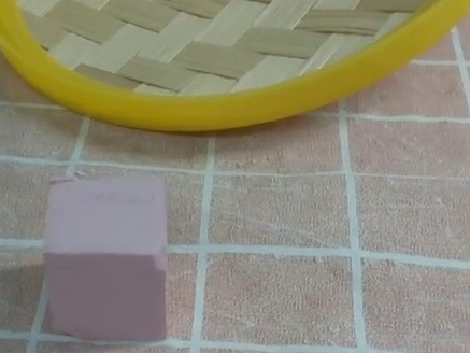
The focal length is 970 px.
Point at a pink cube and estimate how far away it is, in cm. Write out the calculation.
Pixel: (109, 212)
Edges: (105, 178), (105, 340)
Size in pixels = 340 - 178 = 162 px
Physical size ≈ 4.8 cm
Depth = focal length * physical size / size in pixels = 970 * 4.8 / 162 = 28.7 cm
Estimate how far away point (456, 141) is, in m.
0.352
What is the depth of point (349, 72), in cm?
33.3
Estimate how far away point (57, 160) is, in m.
0.350
